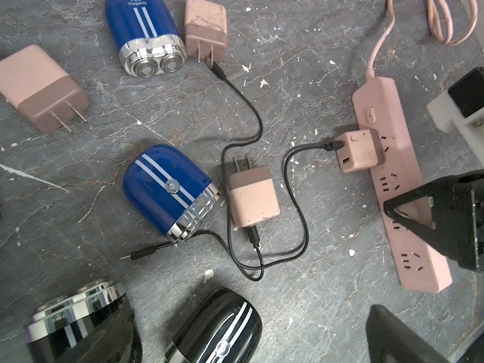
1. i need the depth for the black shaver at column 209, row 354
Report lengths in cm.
The depth is 16.8 centimeters.
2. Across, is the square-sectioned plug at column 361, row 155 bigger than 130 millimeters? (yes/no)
No
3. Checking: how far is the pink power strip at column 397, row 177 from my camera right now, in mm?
It's about 265 millimeters away.
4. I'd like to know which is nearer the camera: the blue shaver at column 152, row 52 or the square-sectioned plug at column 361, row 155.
The blue shaver, by the look of it.
